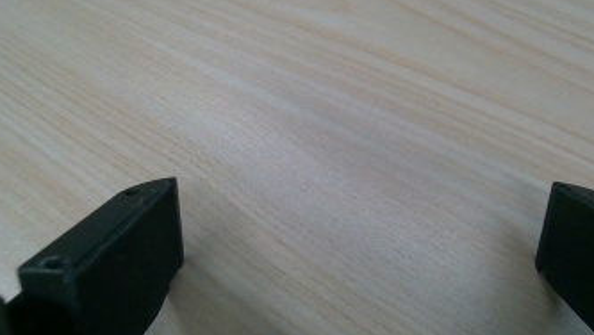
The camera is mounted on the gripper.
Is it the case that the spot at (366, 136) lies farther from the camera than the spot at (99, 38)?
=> No
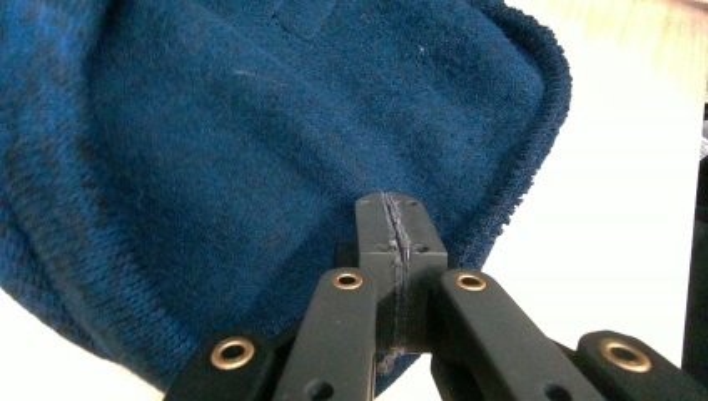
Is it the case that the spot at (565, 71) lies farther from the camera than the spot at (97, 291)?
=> Yes
